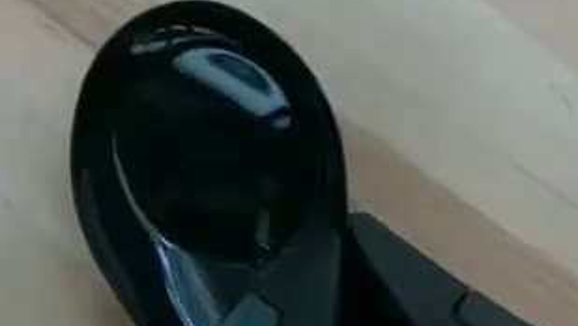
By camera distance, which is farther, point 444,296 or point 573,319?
point 573,319

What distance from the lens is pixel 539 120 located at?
0.367 ft

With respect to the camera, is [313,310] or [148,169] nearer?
[313,310]

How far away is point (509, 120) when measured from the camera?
11.2cm

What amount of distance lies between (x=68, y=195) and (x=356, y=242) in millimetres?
62

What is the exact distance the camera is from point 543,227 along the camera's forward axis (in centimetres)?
11.3

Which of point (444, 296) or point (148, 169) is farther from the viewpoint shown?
point (148, 169)

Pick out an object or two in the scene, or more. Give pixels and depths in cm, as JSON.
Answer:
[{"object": "teardrop plate", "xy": [206, 165], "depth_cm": 11.4}]

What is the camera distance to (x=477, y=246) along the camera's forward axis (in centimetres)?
11.4

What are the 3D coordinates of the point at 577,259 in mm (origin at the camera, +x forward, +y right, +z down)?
(112, 53, 18)

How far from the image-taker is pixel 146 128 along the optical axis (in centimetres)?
11.5

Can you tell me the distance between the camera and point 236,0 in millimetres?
117

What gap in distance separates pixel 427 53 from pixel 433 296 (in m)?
0.055

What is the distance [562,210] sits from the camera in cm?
11.2

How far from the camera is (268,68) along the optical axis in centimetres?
11.2

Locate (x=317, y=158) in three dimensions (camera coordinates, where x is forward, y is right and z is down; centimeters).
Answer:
(11.2, 0.5, -0.1)

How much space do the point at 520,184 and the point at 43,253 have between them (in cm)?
9.5

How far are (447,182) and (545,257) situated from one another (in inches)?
0.89
